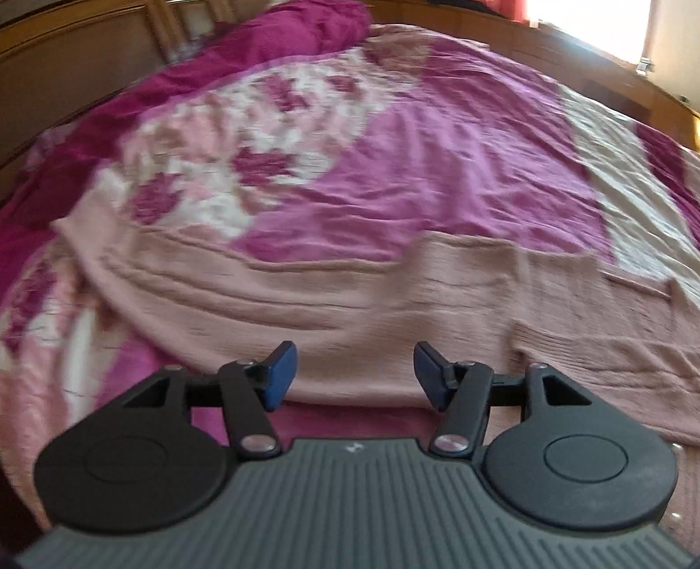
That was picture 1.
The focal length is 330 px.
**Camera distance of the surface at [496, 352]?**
Roughly 22.5 cm.

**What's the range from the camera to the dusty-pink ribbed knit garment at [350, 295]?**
Approximately 26.7 cm.

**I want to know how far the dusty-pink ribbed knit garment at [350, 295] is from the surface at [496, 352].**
The distance is about 12.4 cm.

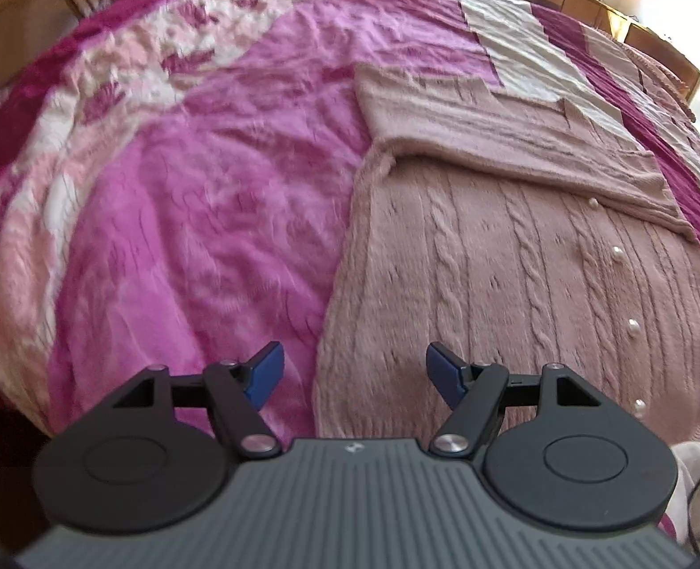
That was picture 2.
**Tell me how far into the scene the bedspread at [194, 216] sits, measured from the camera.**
I'd say 21.3 cm.

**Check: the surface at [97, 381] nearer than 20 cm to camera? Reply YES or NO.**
YES

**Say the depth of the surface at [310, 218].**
22.2 cm.

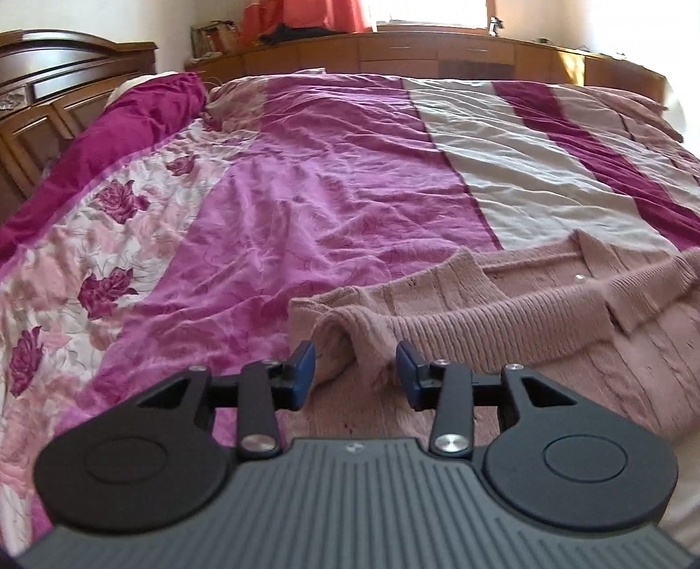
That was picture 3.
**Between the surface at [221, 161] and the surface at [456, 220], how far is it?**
Looks like 50.7 cm.

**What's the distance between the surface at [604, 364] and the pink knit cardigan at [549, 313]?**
roughly 6.6 cm

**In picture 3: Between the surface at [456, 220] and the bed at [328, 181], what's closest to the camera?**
the surface at [456, 220]

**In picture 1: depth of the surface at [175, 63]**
The depth is 63.7 cm.

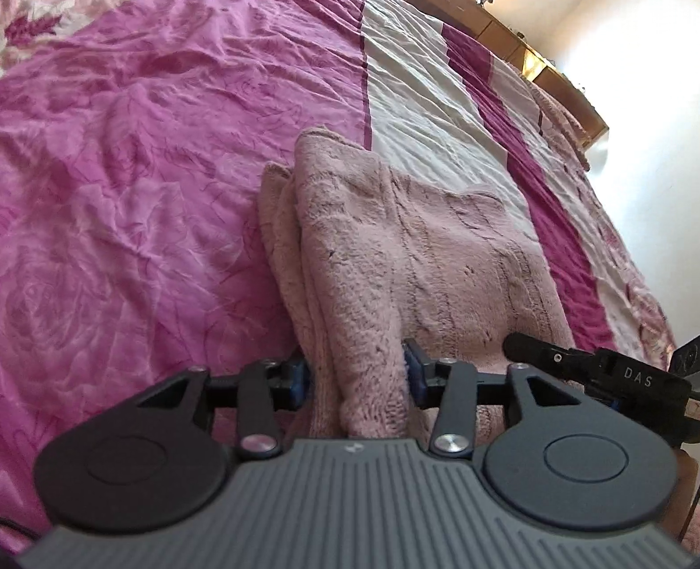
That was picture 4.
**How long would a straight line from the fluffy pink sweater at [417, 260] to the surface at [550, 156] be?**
The distance is about 85.0 cm.

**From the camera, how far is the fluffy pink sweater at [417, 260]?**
Looks like 19.7 cm.

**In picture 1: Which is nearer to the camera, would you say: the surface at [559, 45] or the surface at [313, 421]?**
The surface at [313, 421] is closer.

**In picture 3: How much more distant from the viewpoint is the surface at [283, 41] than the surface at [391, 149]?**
111.8 cm.

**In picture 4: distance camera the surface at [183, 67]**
It's roughly 23.9 cm from the lens.

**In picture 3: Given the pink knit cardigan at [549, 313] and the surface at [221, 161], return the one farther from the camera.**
The surface at [221, 161] sits farther back.

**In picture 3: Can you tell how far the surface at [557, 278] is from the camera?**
Approximately 28.9 cm.

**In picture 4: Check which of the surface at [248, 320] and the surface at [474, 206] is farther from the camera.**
The surface at [474, 206] lies farther out.

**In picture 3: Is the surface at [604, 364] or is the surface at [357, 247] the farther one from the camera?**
The farther one is the surface at [357, 247].

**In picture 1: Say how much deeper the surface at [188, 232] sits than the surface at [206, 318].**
It's 7.3 cm deeper.

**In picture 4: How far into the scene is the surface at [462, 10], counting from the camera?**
164.2 cm or so.

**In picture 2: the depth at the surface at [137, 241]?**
Roughly 18.0 cm.

